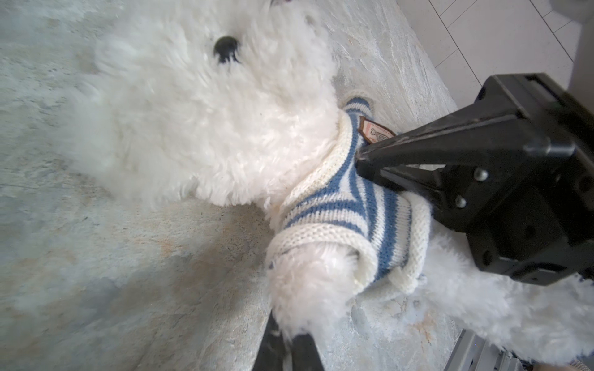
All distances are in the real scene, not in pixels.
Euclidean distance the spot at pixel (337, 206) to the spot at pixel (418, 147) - 5.9cm
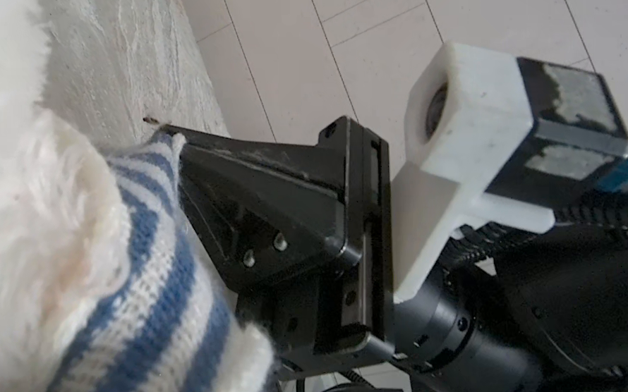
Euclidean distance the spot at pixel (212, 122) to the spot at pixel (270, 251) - 47.6cm
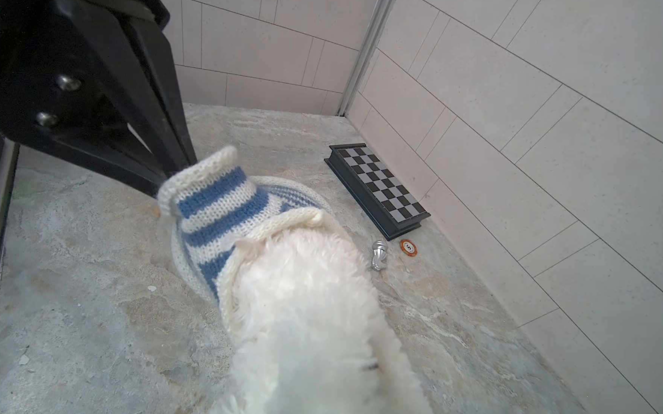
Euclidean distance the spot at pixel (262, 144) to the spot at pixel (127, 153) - 47.4cm
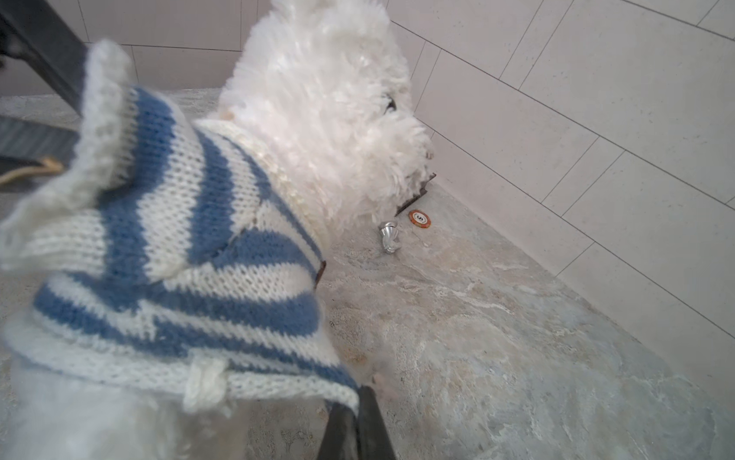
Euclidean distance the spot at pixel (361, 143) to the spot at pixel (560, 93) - 48.8cm
